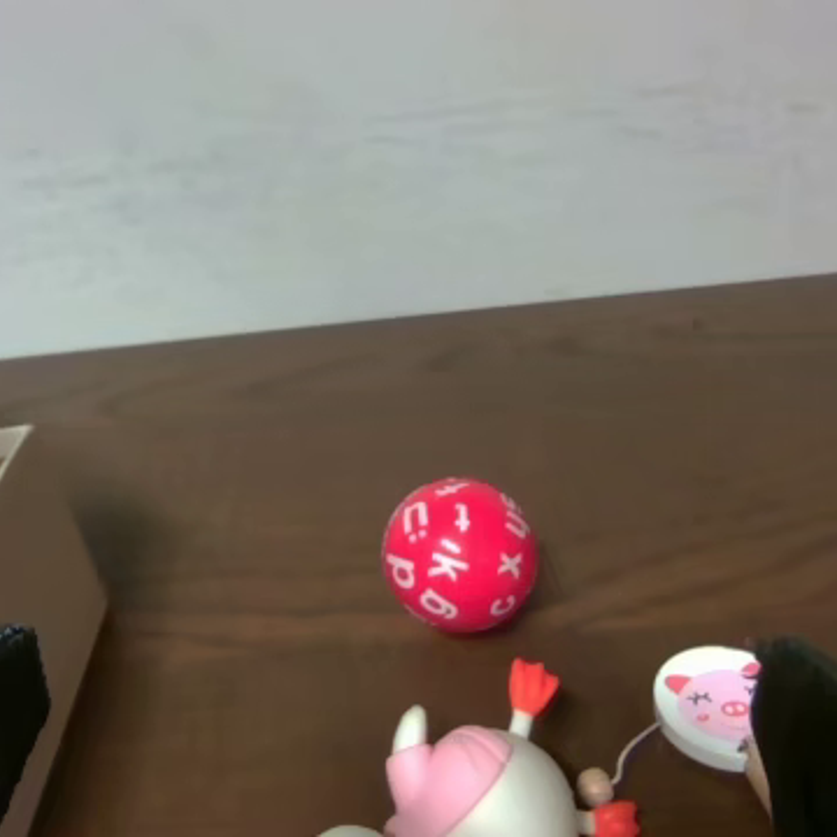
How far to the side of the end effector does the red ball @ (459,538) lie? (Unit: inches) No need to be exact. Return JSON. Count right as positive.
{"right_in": 1}
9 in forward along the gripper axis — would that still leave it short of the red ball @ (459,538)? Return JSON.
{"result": false}
